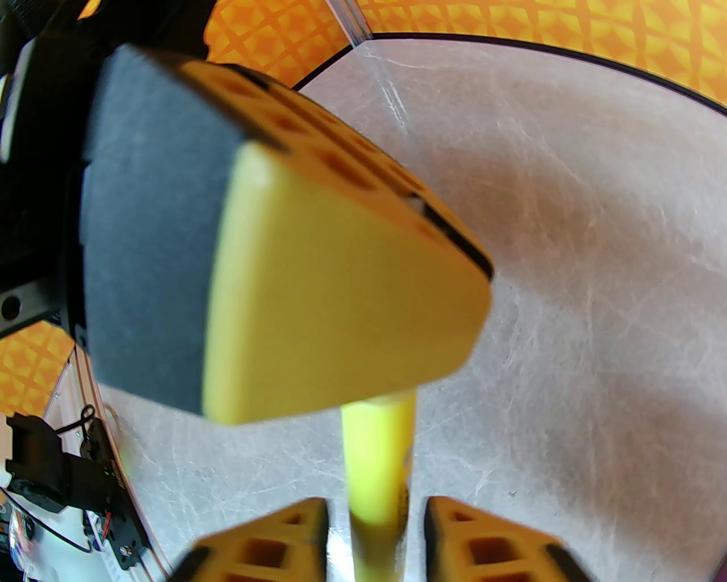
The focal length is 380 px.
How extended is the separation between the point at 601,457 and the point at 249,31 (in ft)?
2.32

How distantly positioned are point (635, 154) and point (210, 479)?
1.498ft

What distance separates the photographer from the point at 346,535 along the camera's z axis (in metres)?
0.21

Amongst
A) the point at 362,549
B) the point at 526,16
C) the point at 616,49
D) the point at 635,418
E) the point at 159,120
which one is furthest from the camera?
the point at 526,16

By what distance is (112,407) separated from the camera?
1.229ft

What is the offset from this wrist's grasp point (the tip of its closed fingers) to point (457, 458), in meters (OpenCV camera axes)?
(0.052, 0.037, 0.121)

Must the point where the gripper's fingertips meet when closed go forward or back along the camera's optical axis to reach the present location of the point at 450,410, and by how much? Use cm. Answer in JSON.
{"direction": "forward", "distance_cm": 13.7}

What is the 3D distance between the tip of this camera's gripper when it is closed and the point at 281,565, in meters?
0.03

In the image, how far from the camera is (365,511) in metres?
0.08

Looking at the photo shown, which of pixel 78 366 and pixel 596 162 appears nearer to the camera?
pixel 596 162

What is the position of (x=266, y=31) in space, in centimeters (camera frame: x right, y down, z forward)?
(-17.0, -47.9, 49.1)

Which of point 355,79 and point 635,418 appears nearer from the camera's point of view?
point 635,418

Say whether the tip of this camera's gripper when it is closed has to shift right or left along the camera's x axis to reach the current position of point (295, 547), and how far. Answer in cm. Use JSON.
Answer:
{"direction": "left", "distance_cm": 1.7}

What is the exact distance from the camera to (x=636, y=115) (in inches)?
10.24

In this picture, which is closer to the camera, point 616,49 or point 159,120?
point 159,120

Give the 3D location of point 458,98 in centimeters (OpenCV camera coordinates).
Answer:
(10.2, -23.8, 36.5)

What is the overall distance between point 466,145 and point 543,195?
0.320 feet

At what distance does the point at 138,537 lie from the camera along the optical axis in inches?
10.34

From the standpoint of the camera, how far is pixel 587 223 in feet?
0.79

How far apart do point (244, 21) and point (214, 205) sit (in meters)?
0.66

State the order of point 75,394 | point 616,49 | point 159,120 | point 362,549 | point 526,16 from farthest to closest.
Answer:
point 75,394, point 526,16, point 616,49, point 362,549, point 159,120

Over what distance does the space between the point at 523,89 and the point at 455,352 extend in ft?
1.33

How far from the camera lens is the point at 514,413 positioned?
0.21 metres

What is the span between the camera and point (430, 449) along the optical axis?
220 mm

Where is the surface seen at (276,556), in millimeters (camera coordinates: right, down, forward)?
(-19, 51, 66)

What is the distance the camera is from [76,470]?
274mm

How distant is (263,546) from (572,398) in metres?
0.19
